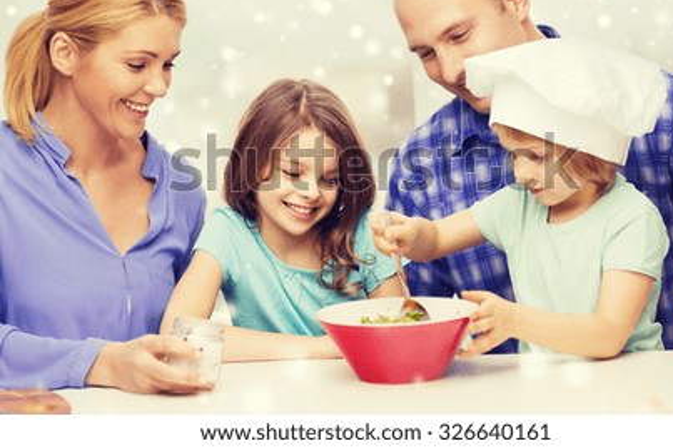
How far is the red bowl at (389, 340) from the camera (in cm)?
280.1
